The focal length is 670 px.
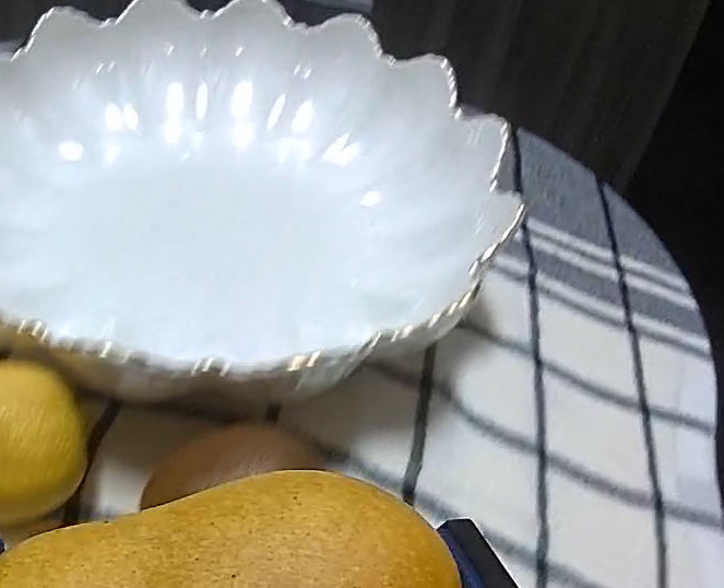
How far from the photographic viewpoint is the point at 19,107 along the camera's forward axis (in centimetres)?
32.2

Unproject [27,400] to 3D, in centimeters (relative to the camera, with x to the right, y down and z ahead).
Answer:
(-10.4, 3.3, 19.1)

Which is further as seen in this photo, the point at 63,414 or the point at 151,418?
the point at 151,418

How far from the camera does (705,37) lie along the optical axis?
2.313 ft

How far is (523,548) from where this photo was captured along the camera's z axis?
0.249 m

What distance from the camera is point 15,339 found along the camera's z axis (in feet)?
0.672

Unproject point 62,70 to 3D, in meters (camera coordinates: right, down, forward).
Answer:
(-0.164, -0.131, 0.343)

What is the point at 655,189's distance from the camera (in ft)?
2.699

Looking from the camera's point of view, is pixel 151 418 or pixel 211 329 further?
pixel 211 329

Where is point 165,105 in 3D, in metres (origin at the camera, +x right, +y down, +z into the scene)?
(-0.112, -0.113, 0.376)

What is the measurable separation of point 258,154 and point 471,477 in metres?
0.215

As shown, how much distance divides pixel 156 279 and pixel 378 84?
17.4 cm

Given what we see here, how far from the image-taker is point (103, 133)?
14.06 inches

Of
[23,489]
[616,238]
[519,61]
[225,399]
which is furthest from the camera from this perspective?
[519,61]

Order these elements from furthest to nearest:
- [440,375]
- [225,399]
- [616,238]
[616,238], [440,375], [225,399]

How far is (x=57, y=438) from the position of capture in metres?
0.192

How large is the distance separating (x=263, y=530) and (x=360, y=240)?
10.12 inches

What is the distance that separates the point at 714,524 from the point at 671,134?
640 mm

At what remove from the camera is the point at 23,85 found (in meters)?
0.324

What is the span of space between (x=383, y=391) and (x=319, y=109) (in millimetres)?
182

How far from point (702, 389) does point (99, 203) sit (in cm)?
33.8

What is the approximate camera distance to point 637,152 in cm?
87.8
